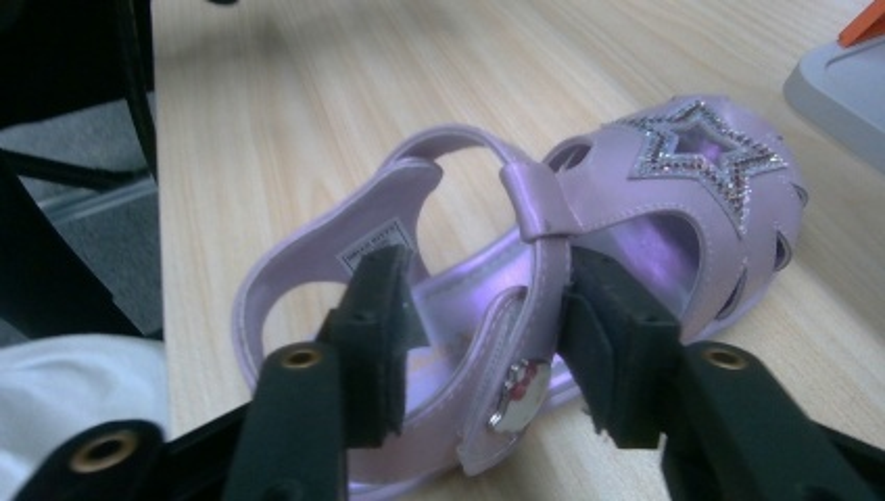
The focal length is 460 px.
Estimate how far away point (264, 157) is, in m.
0.206
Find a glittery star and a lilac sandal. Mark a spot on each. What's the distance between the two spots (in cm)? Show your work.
Glittery star: pixel (698, 151), depth ~ 11.7 cm
Lilac sandal: pixel (671, 191), depth ~ 11.0 cm
Gap across the image ~ 1.6 cm
Depth gap = 11.7 - 11.0 = 0.7 cm
Straight-line distance = sqrt(gap across the image**2 + depth gap**2) = sqrt(1.6**2 + 0.7**2) = 1.7 cm
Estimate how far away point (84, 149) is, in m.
1.240
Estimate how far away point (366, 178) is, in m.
0.193
